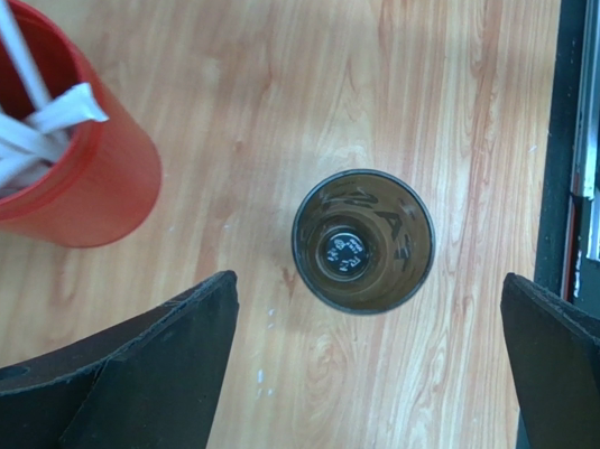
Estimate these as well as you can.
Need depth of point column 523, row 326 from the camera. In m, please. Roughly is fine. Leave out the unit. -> 0.12
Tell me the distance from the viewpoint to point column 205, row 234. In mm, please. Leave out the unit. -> 382
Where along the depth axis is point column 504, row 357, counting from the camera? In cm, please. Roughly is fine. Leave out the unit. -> 38
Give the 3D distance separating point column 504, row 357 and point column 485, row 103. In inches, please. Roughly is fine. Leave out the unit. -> 9
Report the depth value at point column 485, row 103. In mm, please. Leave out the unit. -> 408
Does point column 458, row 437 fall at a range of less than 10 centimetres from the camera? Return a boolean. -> false
